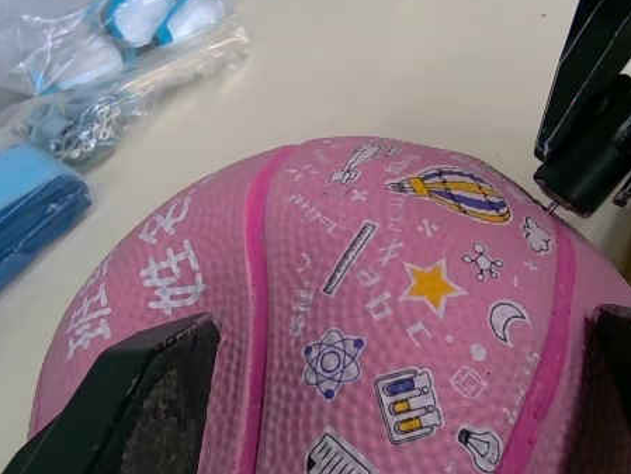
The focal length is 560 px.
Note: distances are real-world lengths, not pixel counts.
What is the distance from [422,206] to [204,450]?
2.33 inches

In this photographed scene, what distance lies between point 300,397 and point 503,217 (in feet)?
0.173

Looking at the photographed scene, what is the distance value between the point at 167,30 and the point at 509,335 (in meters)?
0.549

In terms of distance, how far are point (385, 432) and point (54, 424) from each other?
0.144 ft

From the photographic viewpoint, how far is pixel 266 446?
0.294 ft

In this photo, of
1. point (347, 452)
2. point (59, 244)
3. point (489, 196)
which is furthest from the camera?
point (59, 244)

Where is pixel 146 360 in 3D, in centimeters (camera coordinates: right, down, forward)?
(-2.2, 1.6, 7.5)

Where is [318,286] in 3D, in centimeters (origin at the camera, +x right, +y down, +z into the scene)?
(0.1, 0.9, 9.9)

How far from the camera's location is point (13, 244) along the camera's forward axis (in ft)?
1.388

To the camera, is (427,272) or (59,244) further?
(59,244)

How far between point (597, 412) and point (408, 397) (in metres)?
0.035

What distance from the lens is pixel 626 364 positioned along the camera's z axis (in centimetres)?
8.6

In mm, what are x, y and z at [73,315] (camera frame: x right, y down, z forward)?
(-55, 18, 131)

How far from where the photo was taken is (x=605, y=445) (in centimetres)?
8.8

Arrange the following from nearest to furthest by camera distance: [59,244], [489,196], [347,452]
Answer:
[347,452]
[489,196]
[59,244]

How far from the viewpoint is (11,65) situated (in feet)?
1.879

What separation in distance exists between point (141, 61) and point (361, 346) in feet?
1.791

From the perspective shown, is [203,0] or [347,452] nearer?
[347,452]

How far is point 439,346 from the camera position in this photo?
0.284 ft

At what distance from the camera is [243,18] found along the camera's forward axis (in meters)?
0.603

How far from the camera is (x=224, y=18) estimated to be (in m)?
0.600

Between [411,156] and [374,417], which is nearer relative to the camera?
[374,417]

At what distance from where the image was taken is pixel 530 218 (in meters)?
0.111
